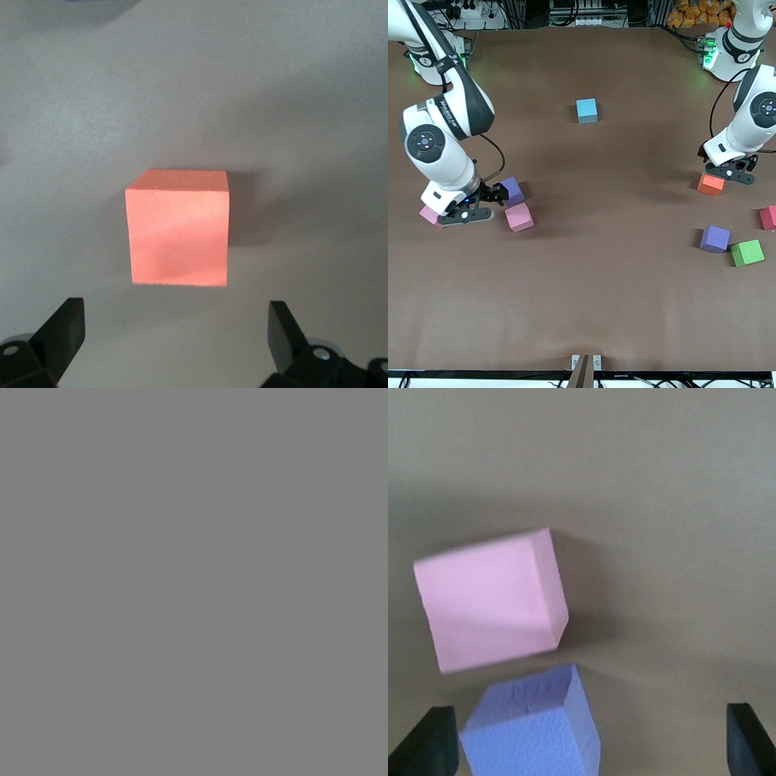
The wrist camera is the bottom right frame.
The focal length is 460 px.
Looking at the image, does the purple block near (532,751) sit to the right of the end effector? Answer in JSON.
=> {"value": false}
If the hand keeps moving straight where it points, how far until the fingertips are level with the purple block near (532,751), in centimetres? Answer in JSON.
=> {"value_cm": 7.0}
